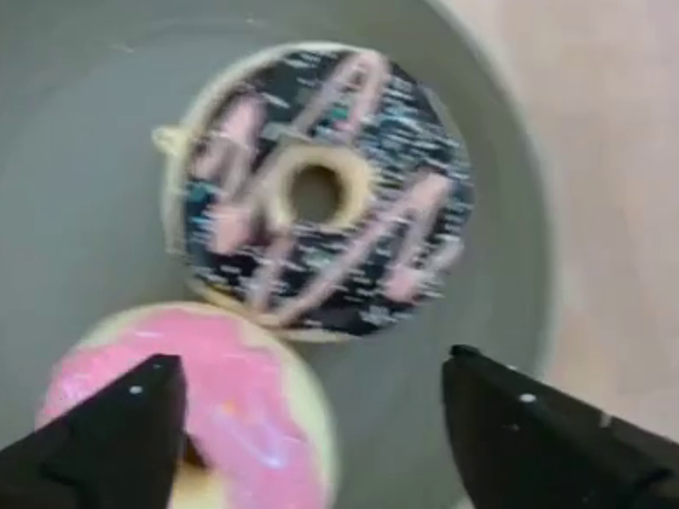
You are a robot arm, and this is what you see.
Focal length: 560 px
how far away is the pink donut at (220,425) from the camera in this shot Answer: Roughly 14.0 centimeters
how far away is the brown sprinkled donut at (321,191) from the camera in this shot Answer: Roughly 16.1 centimeters
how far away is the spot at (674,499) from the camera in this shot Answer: Roughly 5.6 centimeters
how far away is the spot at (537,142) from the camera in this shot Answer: Roughly 18.8 centimeters
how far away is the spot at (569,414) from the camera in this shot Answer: Roughly 7.6 centimeters
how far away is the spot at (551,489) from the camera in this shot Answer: Roughly 7.3 centimeters
